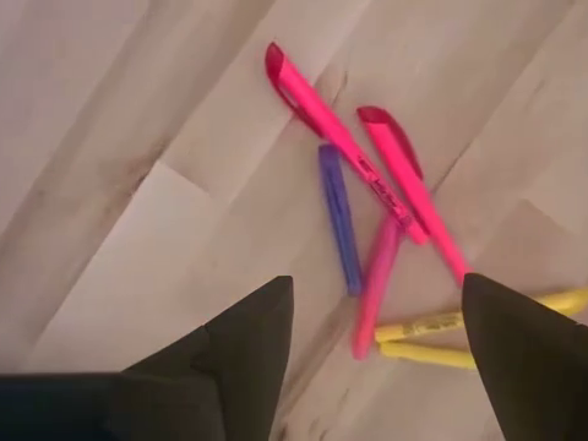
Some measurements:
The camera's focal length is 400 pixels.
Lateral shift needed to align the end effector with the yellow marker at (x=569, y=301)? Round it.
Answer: Maybe 13 centimetres to the right.
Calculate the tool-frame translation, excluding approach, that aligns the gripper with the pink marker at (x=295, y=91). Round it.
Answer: It's 4 centimetres to the left and 5 centimetres up.
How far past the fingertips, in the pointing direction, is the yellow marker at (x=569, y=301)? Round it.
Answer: Close to 12 centimetres.
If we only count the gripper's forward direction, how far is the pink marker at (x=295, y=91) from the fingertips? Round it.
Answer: 13 centimetres more.
